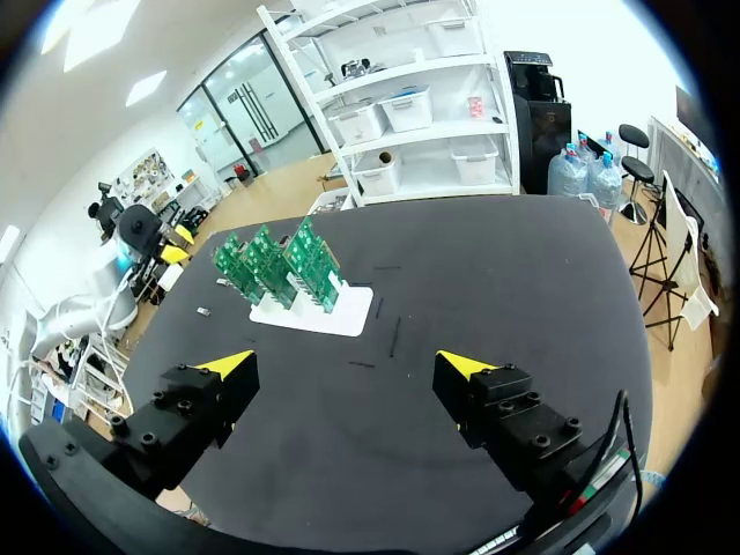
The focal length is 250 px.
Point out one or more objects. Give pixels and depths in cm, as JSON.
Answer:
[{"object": "boards", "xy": [275, 264], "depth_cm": 33.7}]

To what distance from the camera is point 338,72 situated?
119.6 cm

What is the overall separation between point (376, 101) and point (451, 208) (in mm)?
1225

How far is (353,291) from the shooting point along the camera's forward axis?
37.6cm

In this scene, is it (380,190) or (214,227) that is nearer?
(380,190)

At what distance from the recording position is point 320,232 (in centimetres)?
52.8

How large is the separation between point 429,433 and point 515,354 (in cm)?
12.8

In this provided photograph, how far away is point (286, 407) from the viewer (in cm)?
27.9

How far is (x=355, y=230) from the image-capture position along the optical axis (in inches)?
19.11

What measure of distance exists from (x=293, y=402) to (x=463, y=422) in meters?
0.270

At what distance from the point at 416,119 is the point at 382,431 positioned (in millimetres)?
1469

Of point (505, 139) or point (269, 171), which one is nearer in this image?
point (505, 139)

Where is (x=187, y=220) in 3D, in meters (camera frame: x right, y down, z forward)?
(-2.833, -0.833, 3.414)

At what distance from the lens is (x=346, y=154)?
147.3 cm

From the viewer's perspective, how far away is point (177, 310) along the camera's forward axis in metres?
0.566

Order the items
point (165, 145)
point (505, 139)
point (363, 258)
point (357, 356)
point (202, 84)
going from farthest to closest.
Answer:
point (165, 145), point (202, 84), point (505, 139), point (363, 258), point (357, 356)

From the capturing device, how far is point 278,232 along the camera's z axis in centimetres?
60.9

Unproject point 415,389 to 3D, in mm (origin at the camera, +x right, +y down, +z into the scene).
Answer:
(69, 135, 243)
